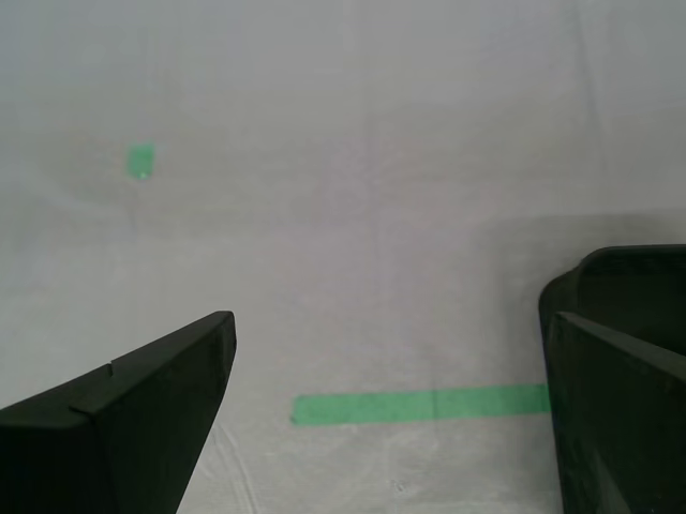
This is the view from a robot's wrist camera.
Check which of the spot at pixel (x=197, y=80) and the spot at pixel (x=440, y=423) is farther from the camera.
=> The spot at pixel (x=197, y=80).
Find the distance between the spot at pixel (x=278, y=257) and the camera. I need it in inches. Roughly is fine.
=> 12 inches.
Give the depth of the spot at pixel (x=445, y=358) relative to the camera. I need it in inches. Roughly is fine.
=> 11 inches.
